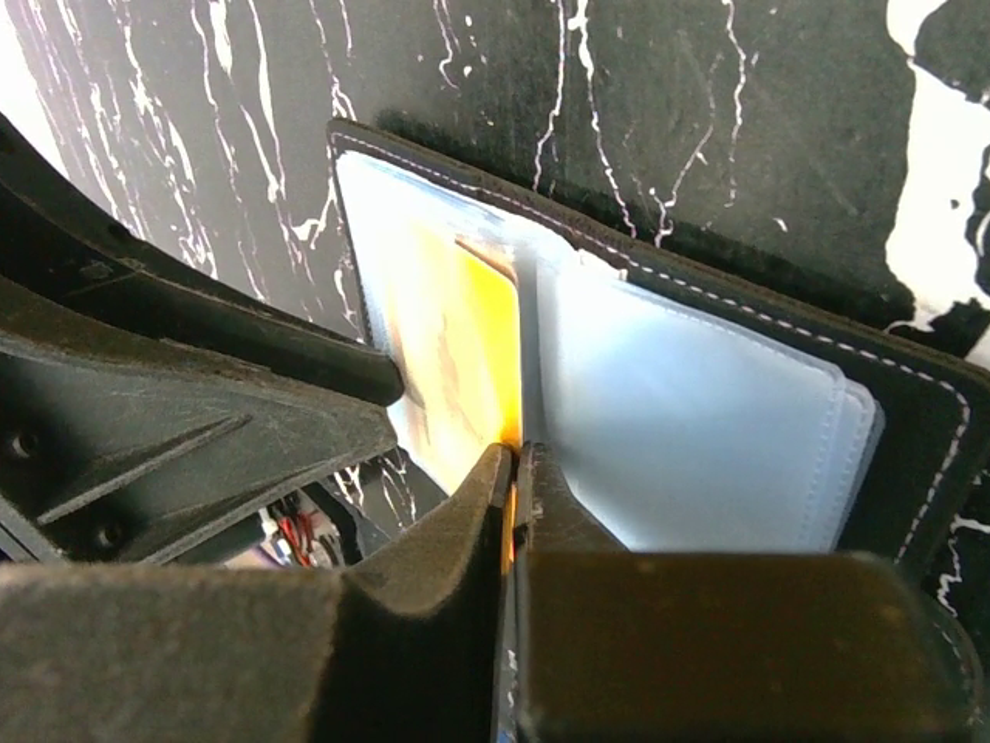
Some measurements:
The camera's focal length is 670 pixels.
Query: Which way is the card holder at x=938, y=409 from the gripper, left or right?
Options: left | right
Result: right
